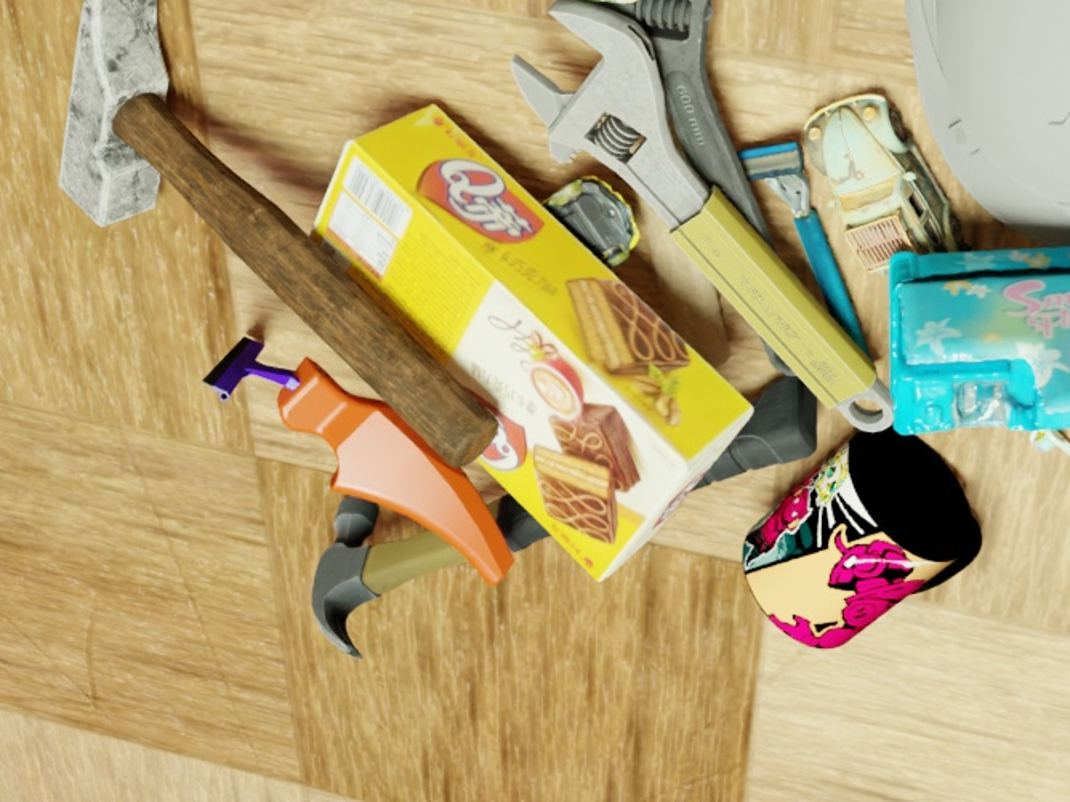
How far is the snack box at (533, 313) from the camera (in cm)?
73.6
